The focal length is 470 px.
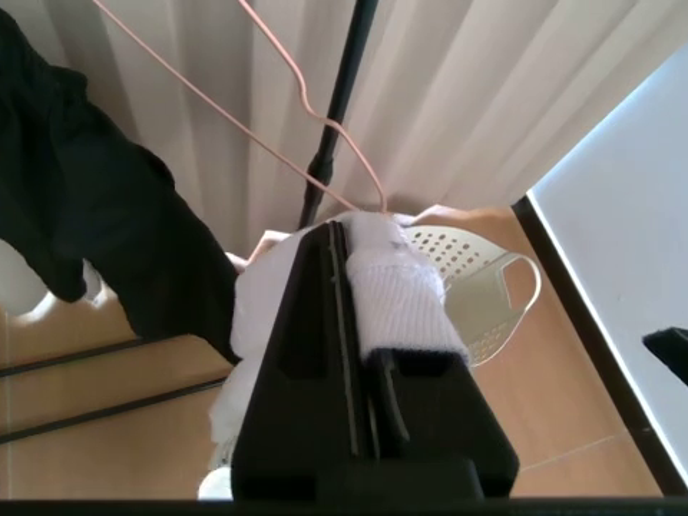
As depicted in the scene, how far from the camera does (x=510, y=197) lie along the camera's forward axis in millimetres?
1671

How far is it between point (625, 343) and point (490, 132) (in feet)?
2.517

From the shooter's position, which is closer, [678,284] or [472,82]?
[472,82]

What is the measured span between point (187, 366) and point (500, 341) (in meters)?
0.840

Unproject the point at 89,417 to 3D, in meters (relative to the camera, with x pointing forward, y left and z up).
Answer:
(1.160, 0.658, -0.414)

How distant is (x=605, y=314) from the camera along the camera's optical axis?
1489 mm

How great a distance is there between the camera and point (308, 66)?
2.883 ft

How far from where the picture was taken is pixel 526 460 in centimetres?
137.8

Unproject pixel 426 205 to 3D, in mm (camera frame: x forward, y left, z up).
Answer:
(1550, -266, 171)

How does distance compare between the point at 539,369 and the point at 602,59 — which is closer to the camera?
the point at 602,59

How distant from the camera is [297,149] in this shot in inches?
43.07

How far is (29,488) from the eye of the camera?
105.8 centimetres

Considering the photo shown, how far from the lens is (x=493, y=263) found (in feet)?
4.149

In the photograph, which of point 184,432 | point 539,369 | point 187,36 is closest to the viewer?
point 187,36

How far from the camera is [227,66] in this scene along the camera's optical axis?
0.774 metres

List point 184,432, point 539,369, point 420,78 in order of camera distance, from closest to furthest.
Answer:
point 420,78 < point 184,432 < point 539,369

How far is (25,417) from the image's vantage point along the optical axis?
3.700 ft

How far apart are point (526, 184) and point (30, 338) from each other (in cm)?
158.6

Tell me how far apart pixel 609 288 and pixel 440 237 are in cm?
56.5

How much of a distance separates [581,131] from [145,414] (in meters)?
1.425

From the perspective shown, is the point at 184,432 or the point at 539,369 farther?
the point at 539,369

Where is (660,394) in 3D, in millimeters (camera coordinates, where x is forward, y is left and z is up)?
(1385, -892, -389)

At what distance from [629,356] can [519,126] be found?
76.8 centimetres
